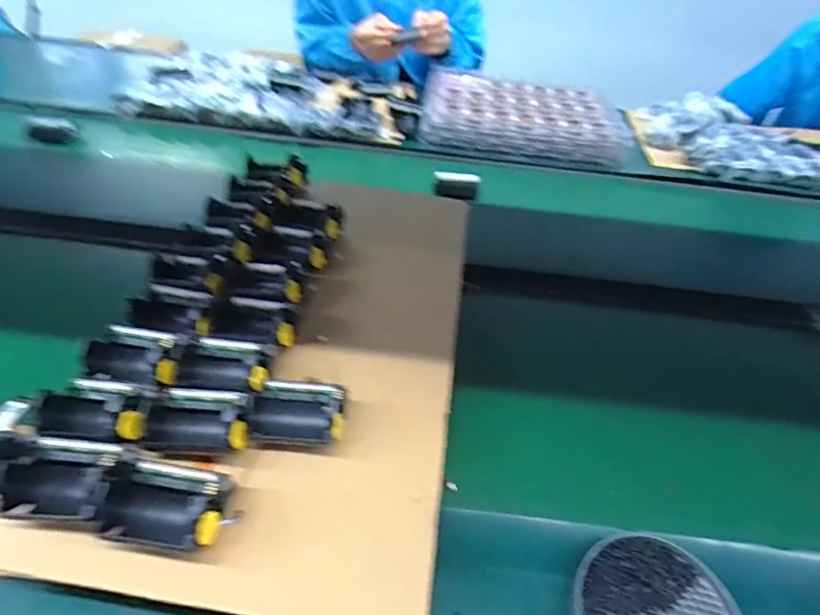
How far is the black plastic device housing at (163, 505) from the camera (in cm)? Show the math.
Endpoints: (101, 501), (224, 520)
Real size ≈ 8.2 cm
Size in the image = √((224 − 101)² + (520 − 501)²) = 124 px
Focal length ≈ 510 px
Depth = focal length × real size ÷ size in the image = 510 × 8.2 ÷ 124 = 33.7 cm
